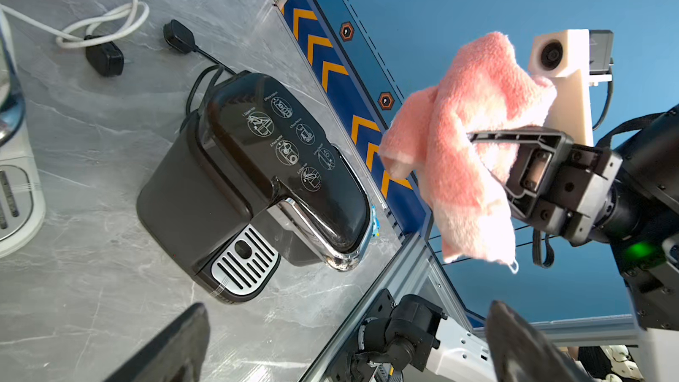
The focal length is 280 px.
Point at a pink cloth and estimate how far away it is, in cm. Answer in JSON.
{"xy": [486, 96], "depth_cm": 18.2}
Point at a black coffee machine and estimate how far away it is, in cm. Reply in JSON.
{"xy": [253, 193], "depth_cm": 24.4}
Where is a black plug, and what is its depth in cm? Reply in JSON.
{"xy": [104, 56], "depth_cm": 37.3}
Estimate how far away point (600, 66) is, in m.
0.218
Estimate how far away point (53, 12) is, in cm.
38.9
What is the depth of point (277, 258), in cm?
44.4
